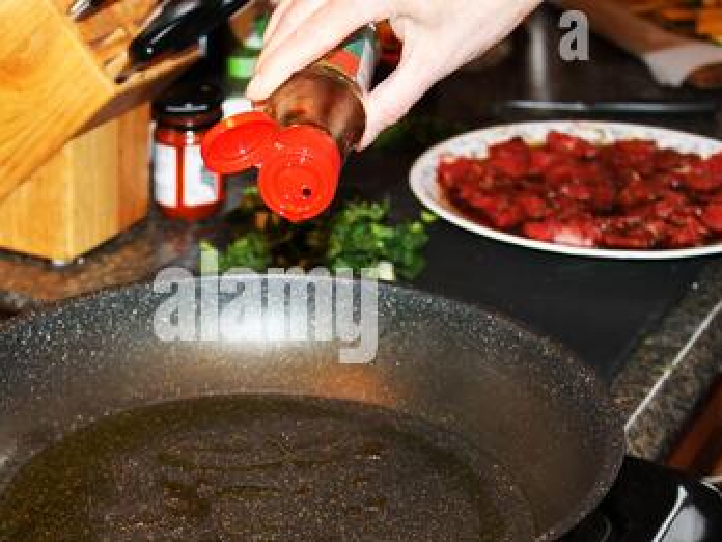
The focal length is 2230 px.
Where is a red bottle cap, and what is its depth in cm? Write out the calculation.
Location: (279, 163)
Endpoints: (208, 131), (335, 190)
Size in pixels = √((335 − 208)² + (190 − 131)²) = 140 px
Actual size ≈ 5.7 cm
Distance from the camera = focal length × actual size / size in pixels = 2230 × 5.7 / 140 = 90.8 cm
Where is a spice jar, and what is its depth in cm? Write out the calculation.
Location: (301, 131)
Endpoints: (260, 194), (376, 42)
Size in pixels = √((376 − 260)² + (194 − 42)²) = 191 px
Actual size ≈ 7.9 cm
Distance from the camera = focal length × actual size / size in pixels = 2230 × 7.9 / 191 = 92.2 cm
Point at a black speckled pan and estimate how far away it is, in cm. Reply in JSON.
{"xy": [266, 457], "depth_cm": 106.8}
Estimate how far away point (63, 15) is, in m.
1.27
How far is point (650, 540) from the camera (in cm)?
103.8
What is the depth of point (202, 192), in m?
1.45
